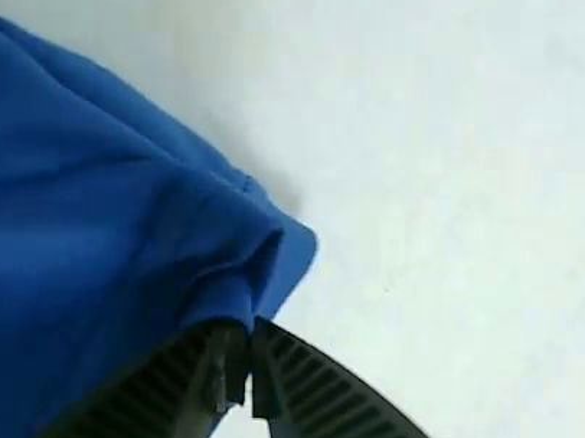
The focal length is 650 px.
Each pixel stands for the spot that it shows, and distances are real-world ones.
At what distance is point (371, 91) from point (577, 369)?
10.4 cm

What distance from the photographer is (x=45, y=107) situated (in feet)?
0.487

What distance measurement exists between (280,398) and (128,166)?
0.243 feet

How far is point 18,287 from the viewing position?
15.5 cm

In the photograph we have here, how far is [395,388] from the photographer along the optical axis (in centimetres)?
19.0

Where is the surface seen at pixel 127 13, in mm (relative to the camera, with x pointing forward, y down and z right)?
(157, -49, -39)

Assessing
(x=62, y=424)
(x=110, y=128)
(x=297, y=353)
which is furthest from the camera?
(x=110, y=128)

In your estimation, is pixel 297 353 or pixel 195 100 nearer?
pixel 297 353

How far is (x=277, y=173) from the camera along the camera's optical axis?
17.0cm

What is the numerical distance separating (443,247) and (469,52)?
0.051 metres

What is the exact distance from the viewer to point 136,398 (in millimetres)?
103

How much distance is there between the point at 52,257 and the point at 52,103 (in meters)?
0.037

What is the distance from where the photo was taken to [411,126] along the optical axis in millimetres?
169

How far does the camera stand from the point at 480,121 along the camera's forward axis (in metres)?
0.170

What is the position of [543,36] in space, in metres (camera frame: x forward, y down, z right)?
(0.166, -0.045, 0.063)

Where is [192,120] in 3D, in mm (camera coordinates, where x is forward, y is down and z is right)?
(164, -25, -25)

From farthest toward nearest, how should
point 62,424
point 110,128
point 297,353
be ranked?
point 110,128
point 297,353
point 62,424

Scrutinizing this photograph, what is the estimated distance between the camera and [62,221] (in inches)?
6.12

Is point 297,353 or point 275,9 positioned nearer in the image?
point 297,353

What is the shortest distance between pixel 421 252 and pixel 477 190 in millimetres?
22

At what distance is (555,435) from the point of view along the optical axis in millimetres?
199
